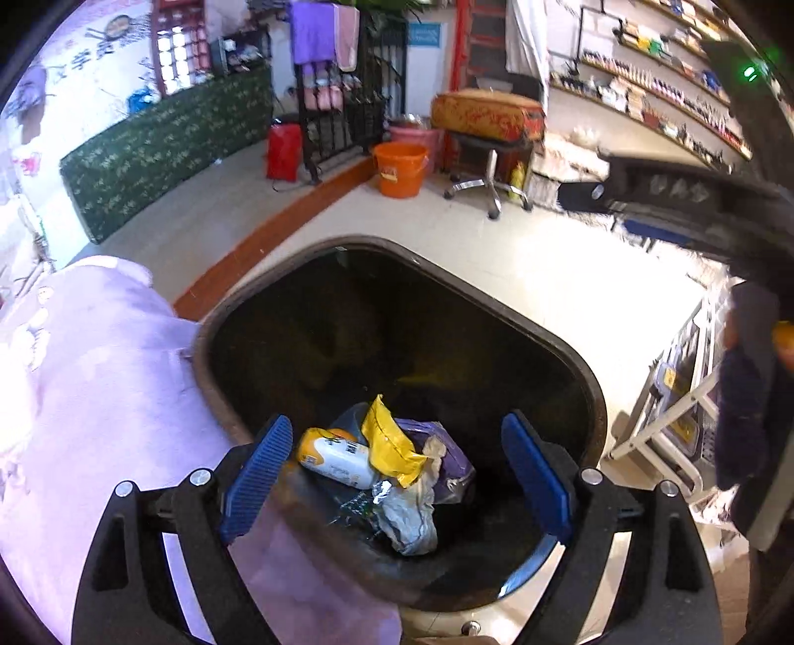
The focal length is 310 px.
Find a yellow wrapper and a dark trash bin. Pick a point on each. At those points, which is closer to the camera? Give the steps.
Yellow wrapper: pixel (390, 447), depth ~ 35.4 cm
Dark trash bin: pixel (529, 355), depth ~ 22.0 cm
Depths: 22.0 < 35.4
Closer: dark trash bin
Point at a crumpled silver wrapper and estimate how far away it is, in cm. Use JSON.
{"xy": [410, 521], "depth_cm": 31.3}
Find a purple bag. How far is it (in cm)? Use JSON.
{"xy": [449, 457], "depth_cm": 35.9}
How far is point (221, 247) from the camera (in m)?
1.057
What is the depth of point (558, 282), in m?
1.132
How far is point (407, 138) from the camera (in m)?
1.504
